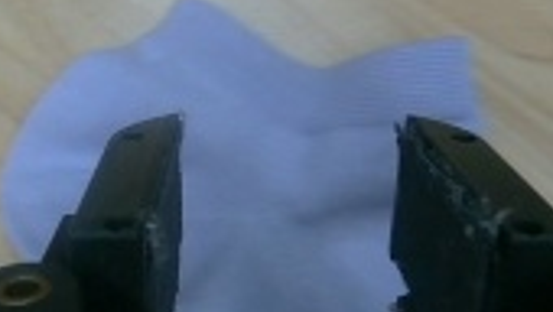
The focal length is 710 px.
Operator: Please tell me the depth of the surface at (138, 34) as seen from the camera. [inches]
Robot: 6.4 inches
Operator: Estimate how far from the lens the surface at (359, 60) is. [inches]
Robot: 6.6 inches
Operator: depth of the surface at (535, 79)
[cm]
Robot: 17.2 centimeters
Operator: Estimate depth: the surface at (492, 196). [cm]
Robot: 8.0 centimeters
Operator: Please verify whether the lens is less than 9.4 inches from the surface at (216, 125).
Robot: Yes
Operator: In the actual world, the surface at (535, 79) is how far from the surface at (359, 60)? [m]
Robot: 0.042 meters
